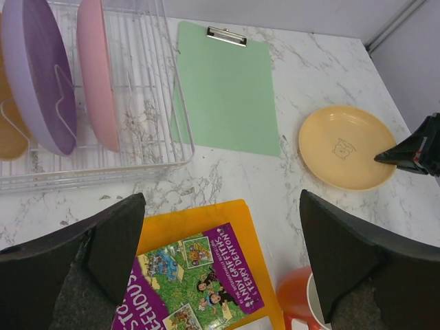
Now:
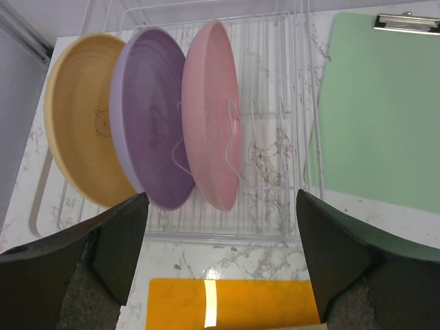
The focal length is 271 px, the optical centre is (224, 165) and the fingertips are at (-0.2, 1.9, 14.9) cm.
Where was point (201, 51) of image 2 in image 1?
[98, 17]
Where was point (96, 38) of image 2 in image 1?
out of view
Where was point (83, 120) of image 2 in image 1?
out of view
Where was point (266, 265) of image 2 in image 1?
[150, 205]
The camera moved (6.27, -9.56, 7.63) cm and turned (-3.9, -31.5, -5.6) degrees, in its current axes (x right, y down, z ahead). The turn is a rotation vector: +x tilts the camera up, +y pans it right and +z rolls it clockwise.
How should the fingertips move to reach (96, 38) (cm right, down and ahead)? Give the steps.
Same point in image 1: out of view, so can't triangulate
Estimated depth ≈ 27.8 cm
Right of the camera ≈ -13.3 cm
Down from the camera ≈ -13.3 cm
Offset = (right, down, depth) − fingertips = (-13.3, -13.3, 27.8) − (-0.2, 1.9, 14.9) = (-13.1, -15.2, 12.9) cm
Between the fingers? no
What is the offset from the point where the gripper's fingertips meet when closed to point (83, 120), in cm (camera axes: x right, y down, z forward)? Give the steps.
Same point in image 1: out of view, so can't triangulate
Estimated depth ≈ 29.3 cm
Right of the camera ≈ -15.4 cm
Down from the camera ≈ -4.9 cm
Offset = (right, down, depth) − fingertips = (-15.4, -4.9, 29.3) − (-0.2, 1.9, 14.9) = (-15.2, -6.8, 14.4) cm
Between the fingers? no
